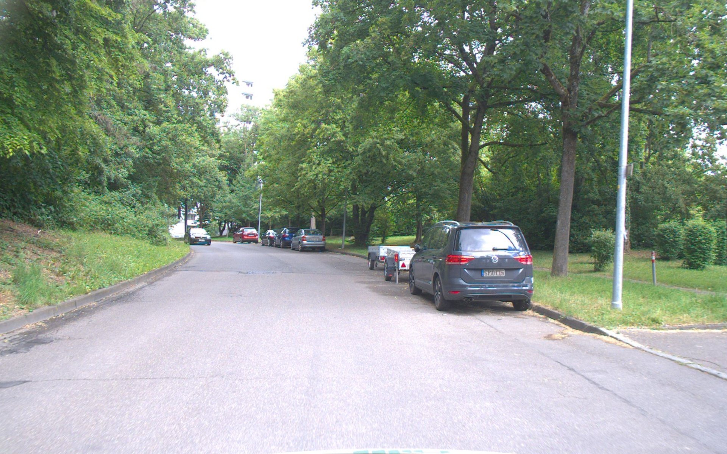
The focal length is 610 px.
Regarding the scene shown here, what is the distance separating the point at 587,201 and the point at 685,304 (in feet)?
82.9

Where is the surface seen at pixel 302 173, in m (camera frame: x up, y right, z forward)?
(2.82, -4.02, 36.50)

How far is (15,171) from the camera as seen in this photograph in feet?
49.3

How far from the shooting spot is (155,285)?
15.8m

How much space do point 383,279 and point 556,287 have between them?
6.01 metres

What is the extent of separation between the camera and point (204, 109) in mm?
42724

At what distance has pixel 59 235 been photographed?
17.7 metres

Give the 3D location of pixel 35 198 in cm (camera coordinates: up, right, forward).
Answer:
(68, -954, 1745)

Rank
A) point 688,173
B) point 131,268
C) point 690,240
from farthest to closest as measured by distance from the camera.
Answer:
point 688,173 → point 690,240 → point 131,268

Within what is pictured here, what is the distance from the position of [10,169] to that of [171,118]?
18856 mm

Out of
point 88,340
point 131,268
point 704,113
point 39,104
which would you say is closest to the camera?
point 88,340

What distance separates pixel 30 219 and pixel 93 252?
246 cm

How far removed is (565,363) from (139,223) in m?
24.7

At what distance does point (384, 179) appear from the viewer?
36.6m

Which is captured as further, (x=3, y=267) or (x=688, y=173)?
(x=688, y=173)

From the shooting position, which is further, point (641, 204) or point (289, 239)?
point (289, 239)

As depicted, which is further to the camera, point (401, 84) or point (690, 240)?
point (690, 240)

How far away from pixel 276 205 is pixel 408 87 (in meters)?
35.8

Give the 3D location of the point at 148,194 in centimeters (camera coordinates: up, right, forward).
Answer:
(145, -1157, 3195)

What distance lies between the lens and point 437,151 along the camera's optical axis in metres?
42.7

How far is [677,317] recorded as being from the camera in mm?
9500

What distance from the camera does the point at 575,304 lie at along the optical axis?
34.8 feet

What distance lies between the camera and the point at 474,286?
10830 millimetres
